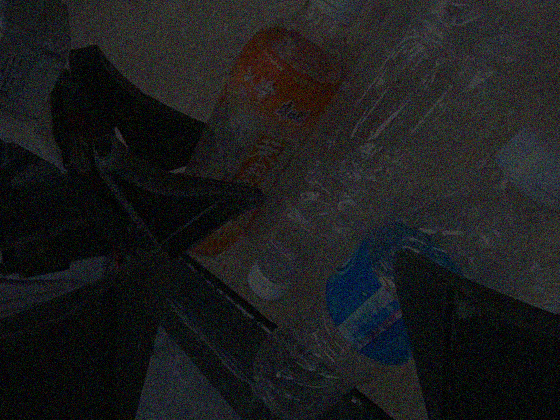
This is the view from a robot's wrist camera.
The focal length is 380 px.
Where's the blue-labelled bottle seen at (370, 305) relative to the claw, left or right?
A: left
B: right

B

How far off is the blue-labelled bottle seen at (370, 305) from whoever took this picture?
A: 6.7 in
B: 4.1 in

A

